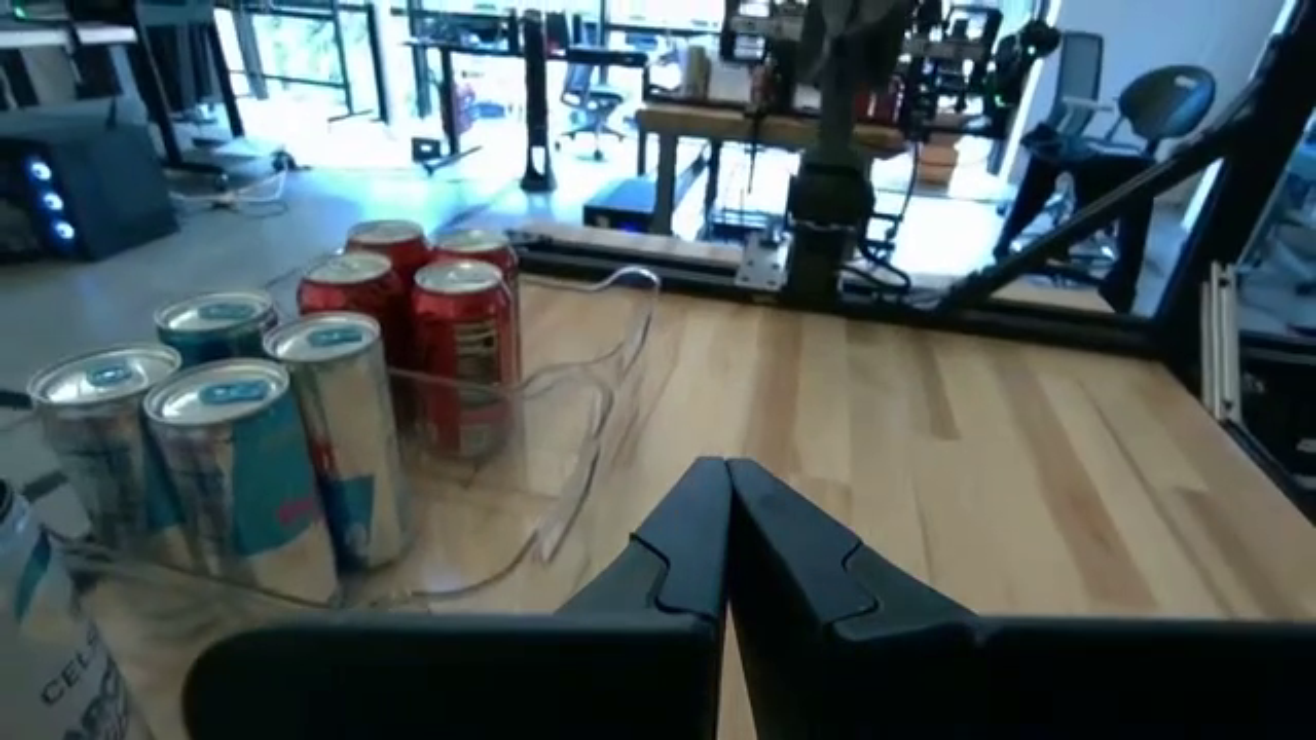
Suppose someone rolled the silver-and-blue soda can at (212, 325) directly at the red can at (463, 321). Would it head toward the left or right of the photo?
Right.
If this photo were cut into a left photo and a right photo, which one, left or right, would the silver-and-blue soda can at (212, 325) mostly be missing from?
Right.
